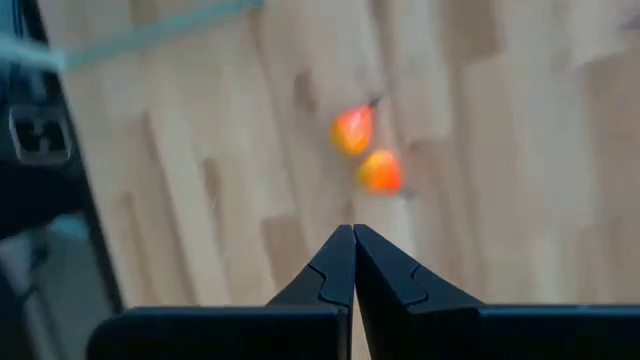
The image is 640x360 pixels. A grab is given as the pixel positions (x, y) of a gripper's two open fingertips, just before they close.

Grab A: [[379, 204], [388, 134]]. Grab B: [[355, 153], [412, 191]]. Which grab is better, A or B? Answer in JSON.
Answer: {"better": "A", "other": "blocked"}

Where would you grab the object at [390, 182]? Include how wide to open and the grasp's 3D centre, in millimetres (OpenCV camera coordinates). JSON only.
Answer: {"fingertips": [[349, 170], [411, 174]], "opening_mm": 49, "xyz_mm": [42, -6, 256]}

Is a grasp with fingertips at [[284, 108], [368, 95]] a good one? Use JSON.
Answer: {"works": false, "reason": "misses"}

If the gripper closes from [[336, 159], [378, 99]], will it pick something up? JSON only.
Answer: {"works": true}

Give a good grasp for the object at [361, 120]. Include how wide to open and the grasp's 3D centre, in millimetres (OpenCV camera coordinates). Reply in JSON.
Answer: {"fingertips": [[310, 135], [397, 130]], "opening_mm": 70, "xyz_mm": [21, -37, 257]}

